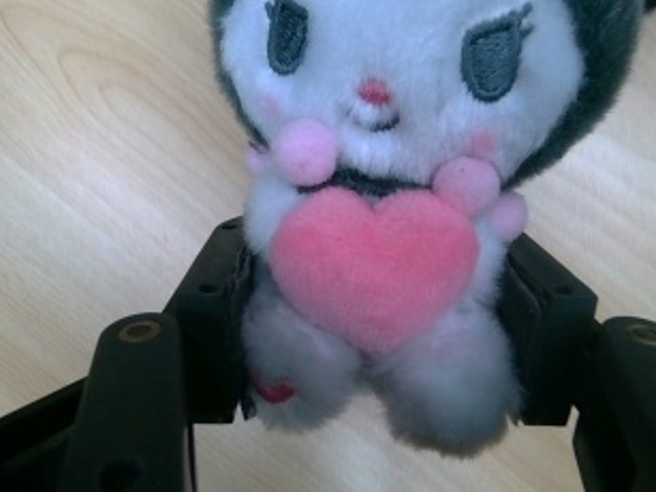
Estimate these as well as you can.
<question>If the pink heart were slid to the plush toy, which way would it move in the image, down or up?</question>
<answer>up</answer>
<question>Does the pink heart come in wider than 4 centimeters?</question>
<answer>no</answer>
